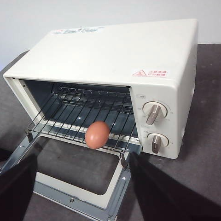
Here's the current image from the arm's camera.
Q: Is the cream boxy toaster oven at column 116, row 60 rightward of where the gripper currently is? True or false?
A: True.
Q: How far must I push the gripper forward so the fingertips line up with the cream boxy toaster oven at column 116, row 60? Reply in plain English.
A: Along where the gripper points, the separation between its tips and the cream boxy toaster oven at column 116, row 60 is 26.5 centimeters.
